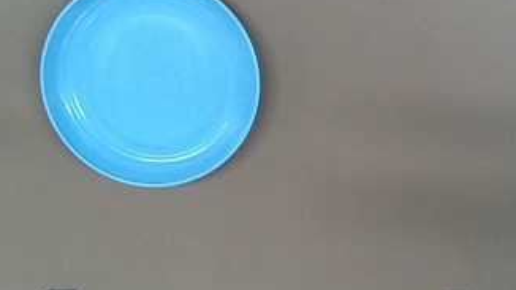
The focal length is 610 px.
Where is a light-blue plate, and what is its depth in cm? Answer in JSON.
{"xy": [151, 84], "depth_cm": 56.5}
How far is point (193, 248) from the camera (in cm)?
60.5
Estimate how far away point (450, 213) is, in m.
0.60
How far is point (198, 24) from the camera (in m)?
0.56
